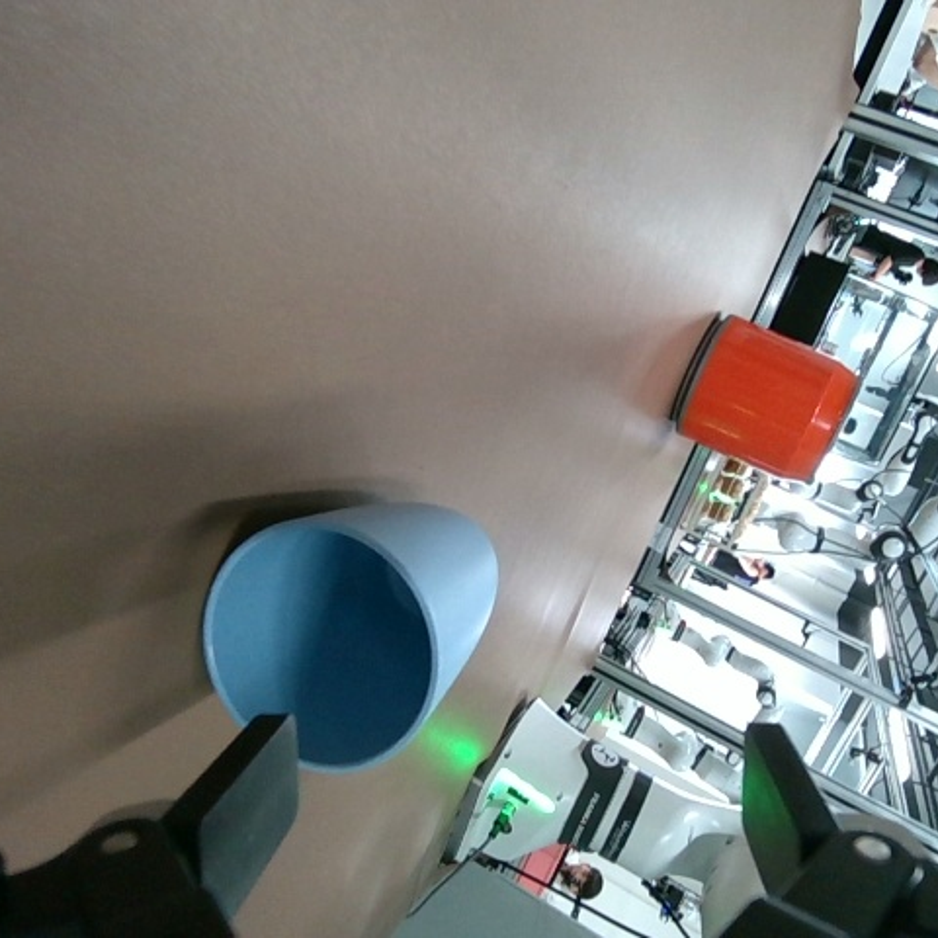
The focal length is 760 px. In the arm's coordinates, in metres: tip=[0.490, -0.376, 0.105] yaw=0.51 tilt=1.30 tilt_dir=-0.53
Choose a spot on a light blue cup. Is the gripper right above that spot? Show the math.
Light blue cup: at (342, 624)
Spot straight below the gripper: (130, 540)
Offset right in the image ≈ 0.021 m
Offset up in the image ≈ -0.108 m
Image right, in the arm's axes = (cos(yaw), sin(yaw)) = (cos(0.51), sin(0.51)) = (0.873, 0.488)
Image up, in the arm's axes = (-sin(yaw), cos(yaw)) = (-0.488, 0.873)
Move = offset right * image right + offset up * image up = 0.021 * (0.873, 0.488) + (-0.108) * (-0.488, 0.873) = (0.071, -0.084) m
New position = tip + move = (0.490, -0.376) + (0.071, -0.084) = (0.561, -0.460) m
Length of the move = sqrt(0.071^2 + (-0.084)^2) = 0.110 m
Lined up (within 0.02 m)? 0.110 >= 0.02, so no
